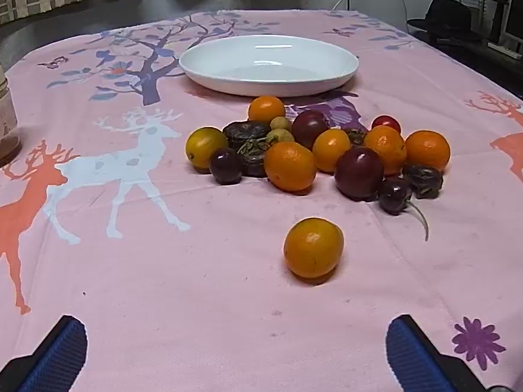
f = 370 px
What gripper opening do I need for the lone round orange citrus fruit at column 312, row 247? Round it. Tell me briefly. roughly 4 centimetres
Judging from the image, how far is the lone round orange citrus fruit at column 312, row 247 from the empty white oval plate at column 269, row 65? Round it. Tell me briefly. Close to 41 centimetres.
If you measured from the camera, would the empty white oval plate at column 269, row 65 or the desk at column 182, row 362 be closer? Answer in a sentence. The desk is nearer the lens.
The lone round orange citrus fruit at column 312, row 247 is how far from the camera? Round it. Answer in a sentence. I'd say 21 centimetres.
